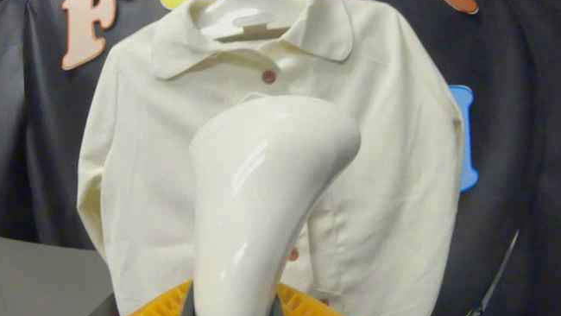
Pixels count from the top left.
### Along the viewing direction, how far away is the spot at pixel 277,238? Use millimetres. Just the number.
115

### Along the viewing direction, how far away is the spot at pixel 114,121? Use millimetres. Just the number.
271

### Along the viewing direction, how far away is the grey cabinet at pixel 15,291? Use millimetres. Just the number.
231

